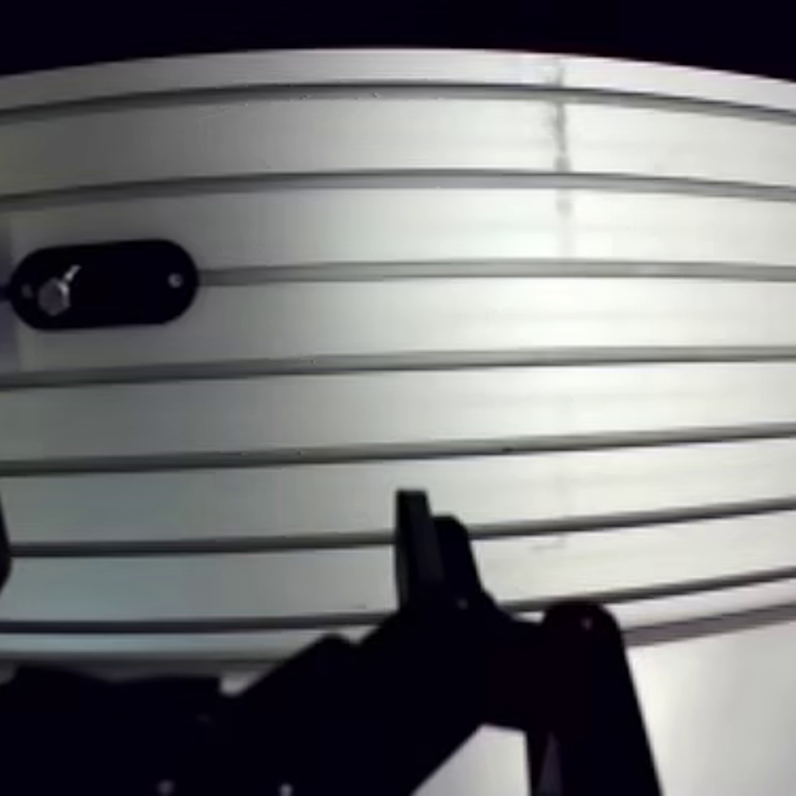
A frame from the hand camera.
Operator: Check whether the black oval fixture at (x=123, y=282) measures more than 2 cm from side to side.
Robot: yep
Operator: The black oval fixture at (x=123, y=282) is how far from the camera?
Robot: 41.4 cm
